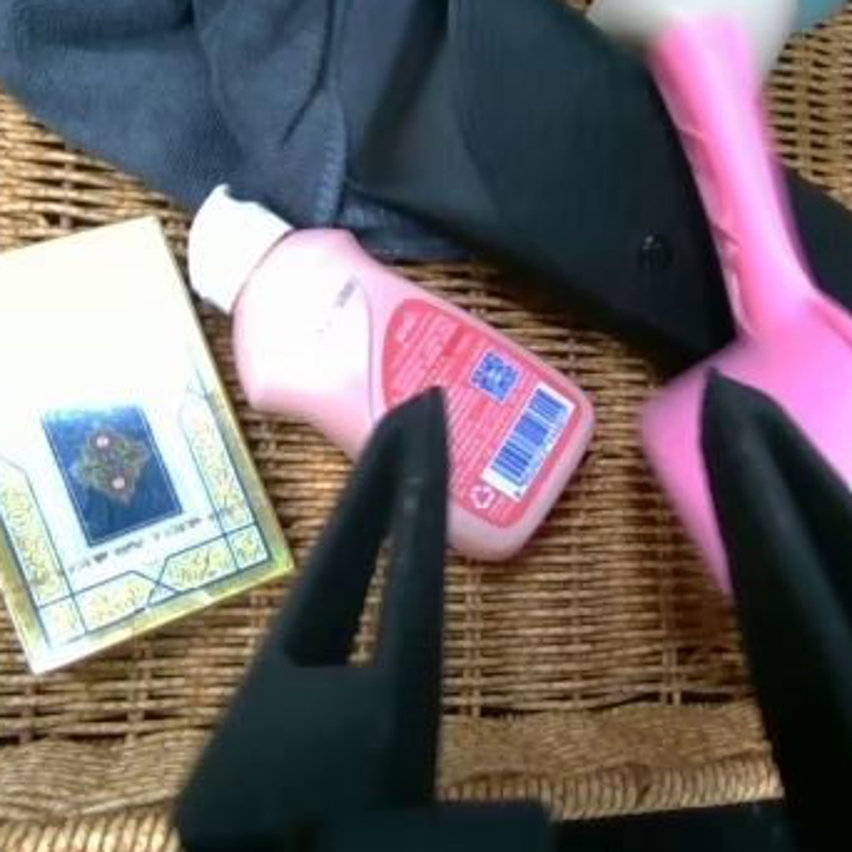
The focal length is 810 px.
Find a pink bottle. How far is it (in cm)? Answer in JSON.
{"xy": [355, 340], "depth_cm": 19.9}
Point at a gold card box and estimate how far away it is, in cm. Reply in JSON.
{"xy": [128, 524], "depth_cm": 19.0}
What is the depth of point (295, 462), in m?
0.224
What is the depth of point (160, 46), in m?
0.210
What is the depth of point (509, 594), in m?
0.235
